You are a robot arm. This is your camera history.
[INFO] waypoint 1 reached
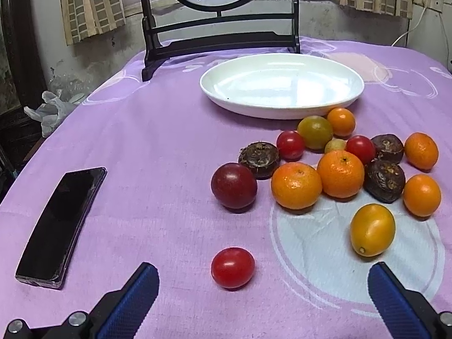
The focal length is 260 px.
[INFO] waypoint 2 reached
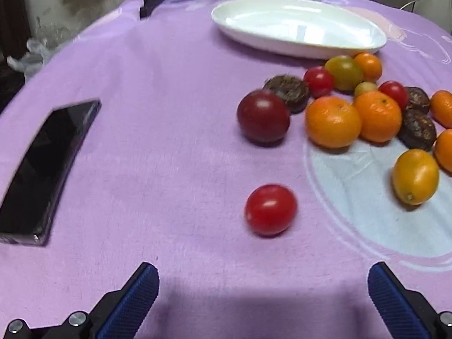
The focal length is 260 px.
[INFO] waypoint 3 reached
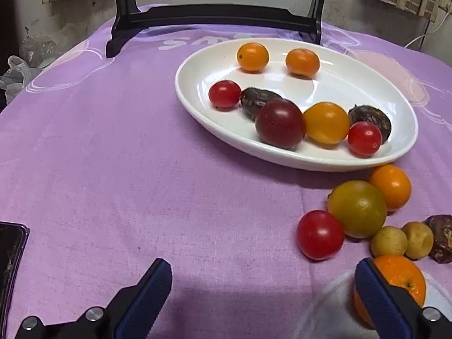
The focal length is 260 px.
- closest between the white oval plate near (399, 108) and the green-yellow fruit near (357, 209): The green-yellow fruit.
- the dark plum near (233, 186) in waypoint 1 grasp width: 0.037 meters.
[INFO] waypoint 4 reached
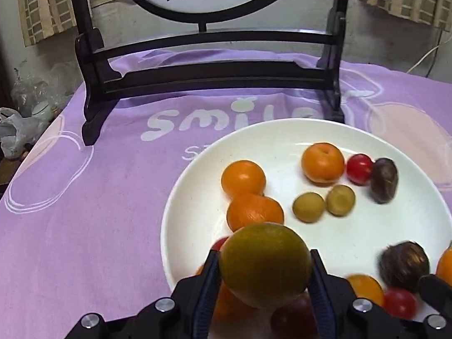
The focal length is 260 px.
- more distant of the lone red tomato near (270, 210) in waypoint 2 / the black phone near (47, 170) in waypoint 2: The black phone.
